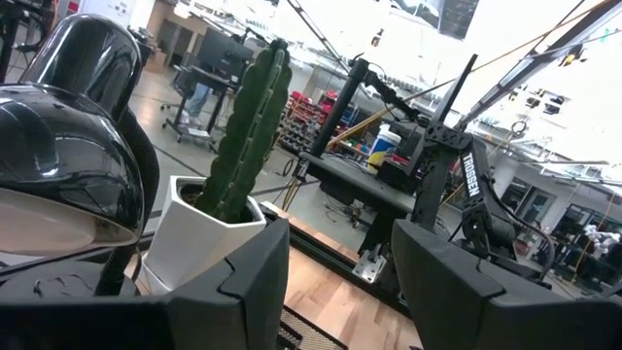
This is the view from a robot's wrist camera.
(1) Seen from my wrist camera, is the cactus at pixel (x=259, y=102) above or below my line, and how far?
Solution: That's 1.2 cm up, gripper frame.
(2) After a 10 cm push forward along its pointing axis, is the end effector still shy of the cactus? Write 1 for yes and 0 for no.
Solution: 1
